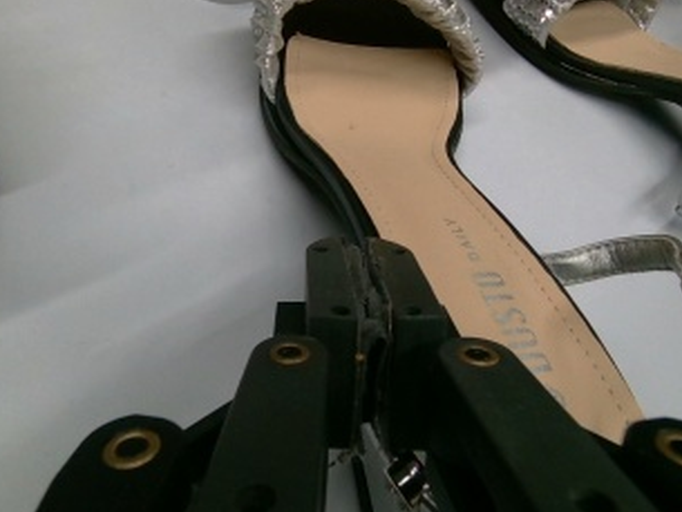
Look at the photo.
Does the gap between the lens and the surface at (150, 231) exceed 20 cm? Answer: no
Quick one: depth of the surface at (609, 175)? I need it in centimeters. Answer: 24.0 cm
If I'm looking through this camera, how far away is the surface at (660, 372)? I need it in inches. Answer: 7.3 in
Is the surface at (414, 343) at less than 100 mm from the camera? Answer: yes
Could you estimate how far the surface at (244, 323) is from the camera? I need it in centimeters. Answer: 14.1 cm
